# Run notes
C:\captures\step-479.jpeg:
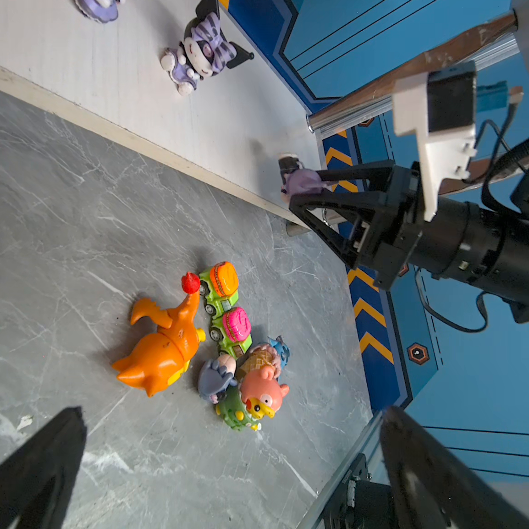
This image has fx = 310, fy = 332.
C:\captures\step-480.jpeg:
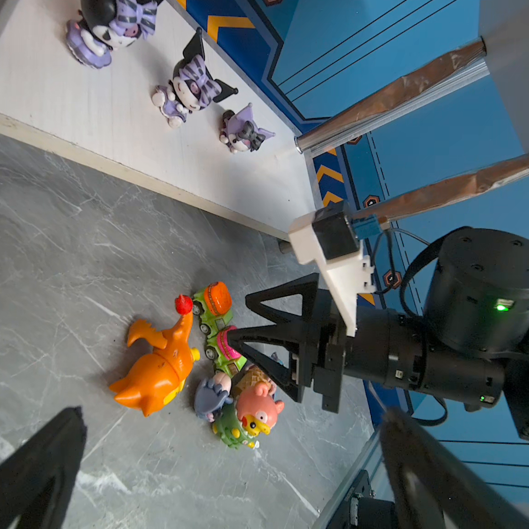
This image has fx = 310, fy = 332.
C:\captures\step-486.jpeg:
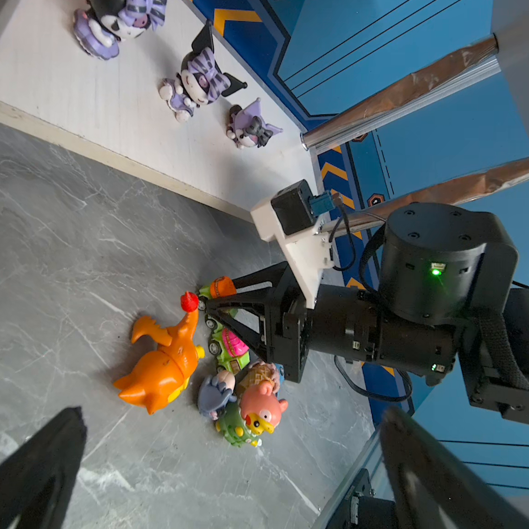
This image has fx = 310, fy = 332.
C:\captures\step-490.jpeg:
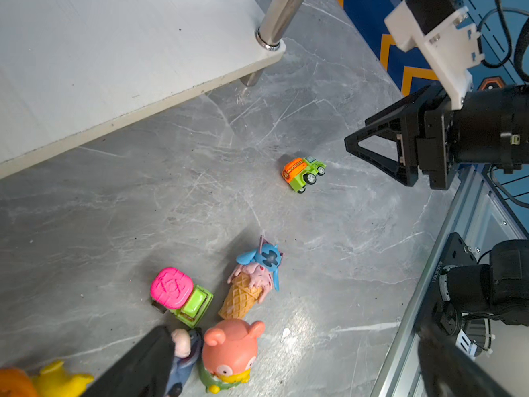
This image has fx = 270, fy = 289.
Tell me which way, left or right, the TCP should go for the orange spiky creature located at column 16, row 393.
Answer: left
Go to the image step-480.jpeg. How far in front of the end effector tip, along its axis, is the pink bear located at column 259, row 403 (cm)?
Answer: 13.4
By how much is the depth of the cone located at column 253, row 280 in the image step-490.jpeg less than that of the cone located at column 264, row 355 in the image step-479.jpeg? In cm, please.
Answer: 10.0
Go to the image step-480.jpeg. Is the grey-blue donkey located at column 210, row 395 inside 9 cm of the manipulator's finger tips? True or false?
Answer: False
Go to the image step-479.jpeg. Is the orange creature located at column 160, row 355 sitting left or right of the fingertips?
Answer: left
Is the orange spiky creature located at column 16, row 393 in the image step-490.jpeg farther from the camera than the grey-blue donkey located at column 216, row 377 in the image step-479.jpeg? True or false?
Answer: False
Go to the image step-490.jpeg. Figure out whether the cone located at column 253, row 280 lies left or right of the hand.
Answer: left
